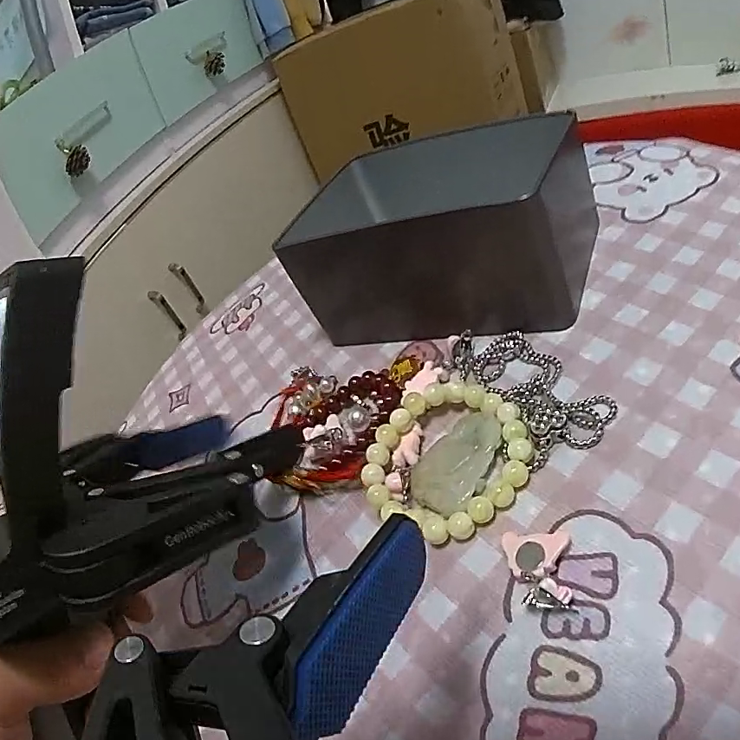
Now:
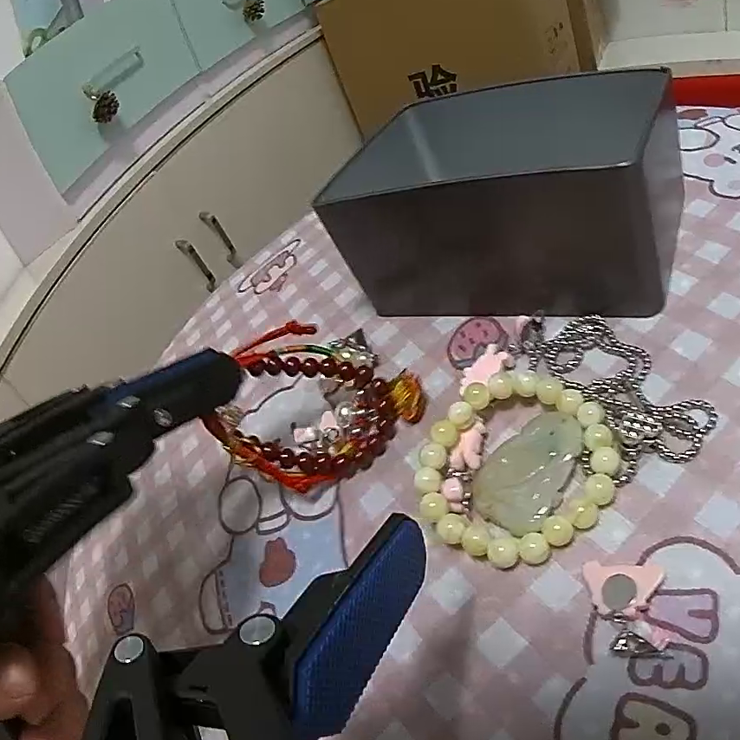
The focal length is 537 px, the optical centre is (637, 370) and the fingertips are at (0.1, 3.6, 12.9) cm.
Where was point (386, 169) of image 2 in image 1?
[336, 213]
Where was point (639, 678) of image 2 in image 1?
[551, 631]
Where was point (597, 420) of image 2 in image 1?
[513, 417]
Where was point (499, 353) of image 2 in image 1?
[434, 369]
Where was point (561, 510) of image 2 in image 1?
[484, 493]
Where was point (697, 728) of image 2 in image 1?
[602, 674]
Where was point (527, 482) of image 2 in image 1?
[455, 471]
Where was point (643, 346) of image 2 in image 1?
[556, 354]
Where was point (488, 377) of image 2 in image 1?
[423, 387]
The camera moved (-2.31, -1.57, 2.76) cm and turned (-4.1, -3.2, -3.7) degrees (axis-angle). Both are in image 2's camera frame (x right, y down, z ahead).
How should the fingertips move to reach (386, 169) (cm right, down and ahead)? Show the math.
Match in image 1: (336, 213)
Lens distortion: too large to triangulate
Depth ~ 23.3 cm
Right of the camera ~ -12.5 cm
Down from the camera ~ -10.0 cm
Offset = (right, down, depth) - fingertips = (-12.5, -10.0, 23.3) - (0.1, 3.6, 12.9) = (-12.6, -13.6, 10.4) cm
Would the fingertips close on that exact spot? no
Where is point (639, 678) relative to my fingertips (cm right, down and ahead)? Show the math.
Match in image 1: (551, 631)
Lens distortion: too large to triangulate
Depth ~ 12.8 cm
Right of the camera ~ 0.1 cm
Down from the camera ~ 8.3 cm
Offset = (right, down, depth) - fingertips = (0.1, 8.3, 12.8) - (0.1, 3.6, 12.9) = (0.0, 4.7, -0.1) cm
Would the fingertips close on that exact spot? no
